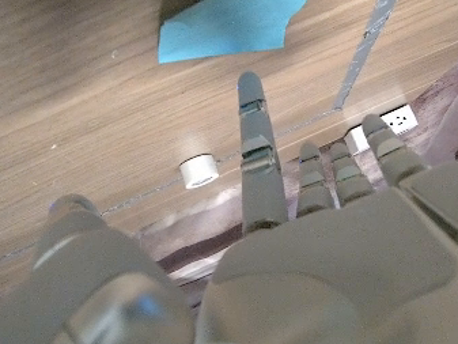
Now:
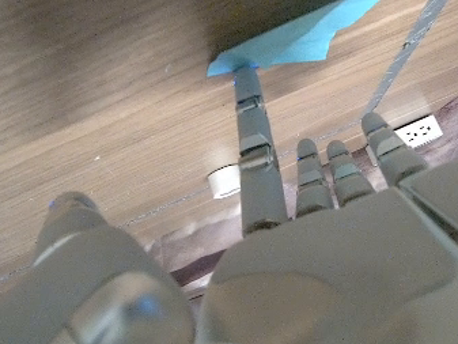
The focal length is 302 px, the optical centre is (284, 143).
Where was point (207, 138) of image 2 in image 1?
[171, 126]
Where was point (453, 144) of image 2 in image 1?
[429, 134]
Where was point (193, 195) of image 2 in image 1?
[167, 185]
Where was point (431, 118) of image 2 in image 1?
[407, 109]
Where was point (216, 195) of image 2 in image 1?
[189, 184]
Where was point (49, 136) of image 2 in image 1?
out of view
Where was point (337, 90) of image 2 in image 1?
[303, 79]
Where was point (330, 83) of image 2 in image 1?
[294, 72]
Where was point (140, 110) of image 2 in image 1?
[92, 98]
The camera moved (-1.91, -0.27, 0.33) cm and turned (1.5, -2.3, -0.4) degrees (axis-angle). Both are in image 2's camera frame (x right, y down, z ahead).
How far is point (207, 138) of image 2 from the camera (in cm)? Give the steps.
Same point in image 1: (171, 126)
Lens distortion: small
With the camera's turn undone = (171, 126) rotated by (-1.5, 2.3, 0.4) degrees = (185, 133)
Parallax in x = 185 - 207 = -22 px
Pixels from centre = 185 - 284 = -99 px
Depth = (focal length * move right - pixels from centre * move ahead) / parallax = (302 * (-1.91) - (-99) * 0.33) / (-22) = (-576.82 - (-32.67)) / (-22) = -544.15 / (-22) = 24.7 cm
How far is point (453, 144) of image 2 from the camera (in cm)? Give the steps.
Same point in image 1: (429, 134)
Lens distortion: small
With the camera's turn undone = (429, 134) rotated by (-1.5, 2.3, 0.4) degrees = (444, 143)
Parallax in x = 444 - 453 = -9 px, too small to triangulate
Depth by eye ≈ 66.9 cm
